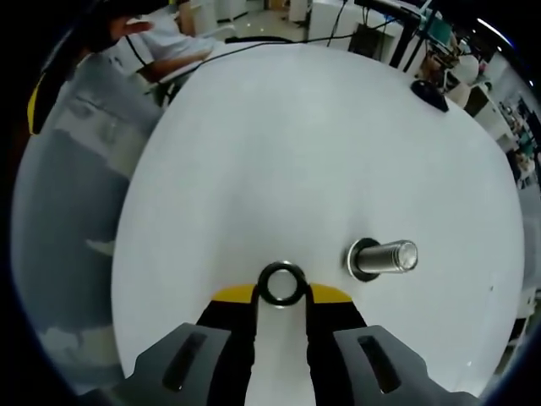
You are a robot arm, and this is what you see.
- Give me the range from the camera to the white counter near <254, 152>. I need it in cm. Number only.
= 16.6
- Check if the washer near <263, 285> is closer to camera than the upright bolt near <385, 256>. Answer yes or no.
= no
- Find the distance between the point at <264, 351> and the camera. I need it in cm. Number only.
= 11.3
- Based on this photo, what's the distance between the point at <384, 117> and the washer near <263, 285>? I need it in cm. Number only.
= 24.4
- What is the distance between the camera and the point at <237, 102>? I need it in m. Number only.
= 0.189
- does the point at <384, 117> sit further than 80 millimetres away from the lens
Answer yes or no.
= yes
